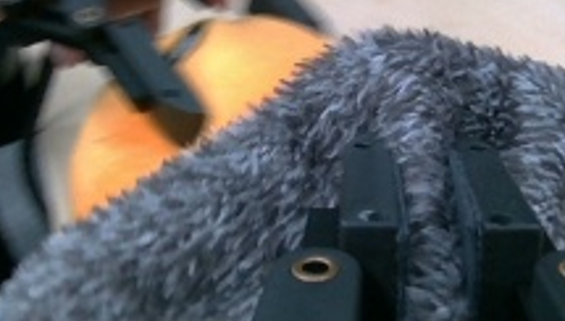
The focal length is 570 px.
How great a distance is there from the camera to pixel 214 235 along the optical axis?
89mm

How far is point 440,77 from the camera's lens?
117 mm

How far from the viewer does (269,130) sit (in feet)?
0.340

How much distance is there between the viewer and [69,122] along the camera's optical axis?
1.296 ft

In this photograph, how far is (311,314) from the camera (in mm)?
62

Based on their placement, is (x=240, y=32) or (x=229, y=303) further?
(x=240, y=32)

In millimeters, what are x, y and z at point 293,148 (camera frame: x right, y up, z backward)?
(2, 2, -100)

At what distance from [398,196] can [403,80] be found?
42mm

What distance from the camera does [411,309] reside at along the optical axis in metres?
0.078

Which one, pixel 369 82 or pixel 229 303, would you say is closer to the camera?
pixel 229 303

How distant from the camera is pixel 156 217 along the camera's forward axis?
8.9cm

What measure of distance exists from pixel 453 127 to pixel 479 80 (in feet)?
0.051

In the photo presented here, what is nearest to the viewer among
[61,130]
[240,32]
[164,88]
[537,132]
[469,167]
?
[469,167]

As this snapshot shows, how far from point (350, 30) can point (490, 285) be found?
324 millimetres

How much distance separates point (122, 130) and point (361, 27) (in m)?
0.231

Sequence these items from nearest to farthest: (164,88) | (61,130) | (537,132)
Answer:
1. (537,132)
2. (164,88)
3. (61,130)

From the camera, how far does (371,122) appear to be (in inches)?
4.29

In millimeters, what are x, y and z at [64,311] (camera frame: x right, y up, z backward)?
(-29, -20, -83)

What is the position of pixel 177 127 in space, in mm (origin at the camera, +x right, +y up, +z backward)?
(-31, 10, -179)

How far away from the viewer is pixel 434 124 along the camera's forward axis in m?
0.106

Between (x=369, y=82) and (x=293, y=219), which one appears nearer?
(x=293, y=219)

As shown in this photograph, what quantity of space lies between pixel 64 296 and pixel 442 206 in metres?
0.056

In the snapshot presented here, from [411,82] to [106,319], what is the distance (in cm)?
7.0
